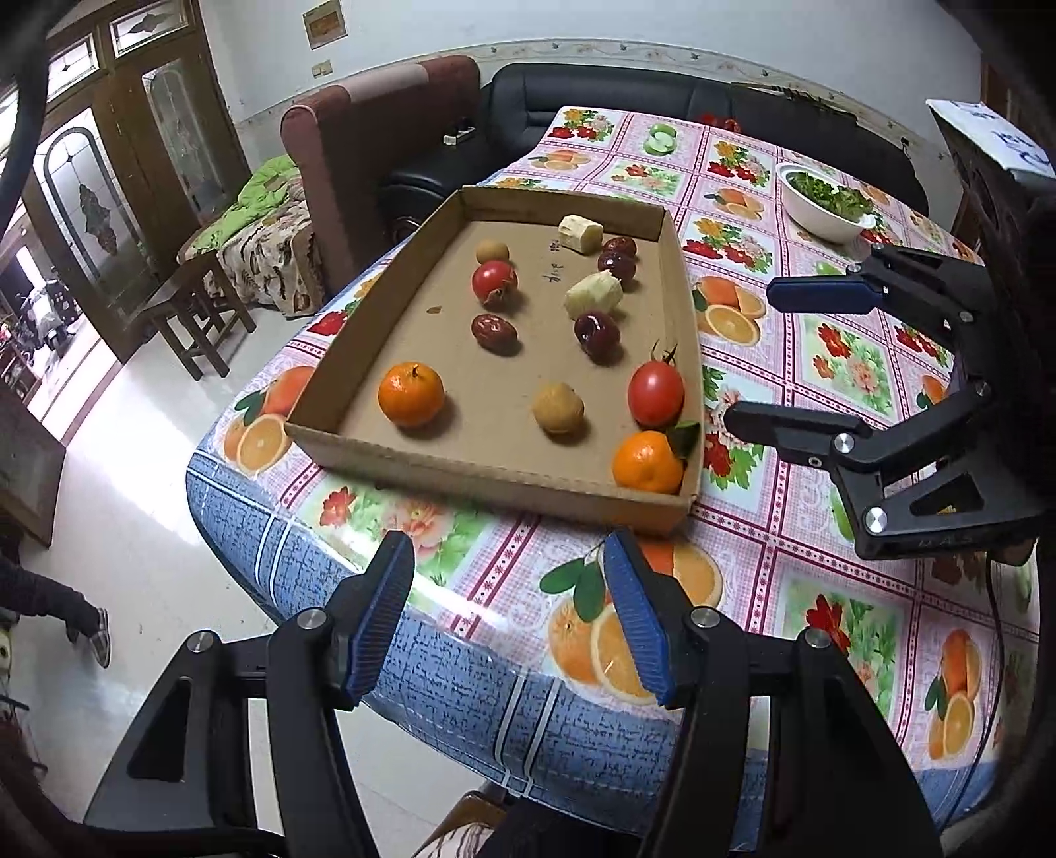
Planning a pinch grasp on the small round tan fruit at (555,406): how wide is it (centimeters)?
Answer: Approx. 2.8 cm
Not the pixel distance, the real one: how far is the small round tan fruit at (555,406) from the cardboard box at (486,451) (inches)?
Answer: Approx. 1.7 in
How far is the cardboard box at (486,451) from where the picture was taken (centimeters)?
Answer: Approx. 21.7 cm
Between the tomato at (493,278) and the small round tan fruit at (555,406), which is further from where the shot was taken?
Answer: The tomato
